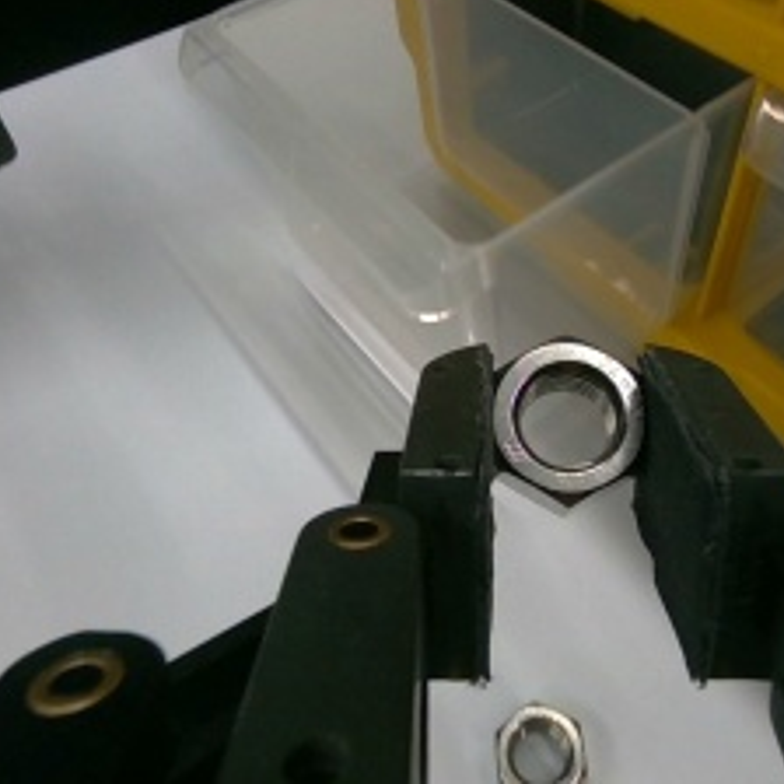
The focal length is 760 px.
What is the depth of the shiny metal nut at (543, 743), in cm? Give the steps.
True span ≈ 2.0 cm
Endpoints: (498, 743), (582, 743)
Span in pixels = 582 - 498 = 84 px
Distance from the camera = focal length × true span / span in pixels = 760 × 2.0 / 84 = 18.1 cm
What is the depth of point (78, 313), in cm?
27.7
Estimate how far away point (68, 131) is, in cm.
34.4
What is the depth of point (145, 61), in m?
0.376
